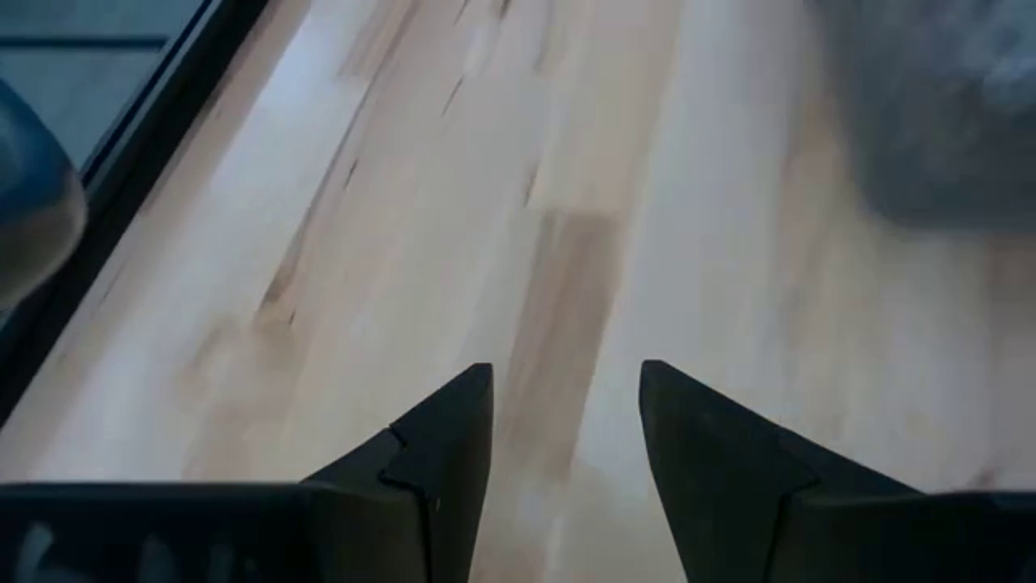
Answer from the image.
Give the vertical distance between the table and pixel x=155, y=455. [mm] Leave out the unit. 0
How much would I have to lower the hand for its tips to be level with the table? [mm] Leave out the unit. 46
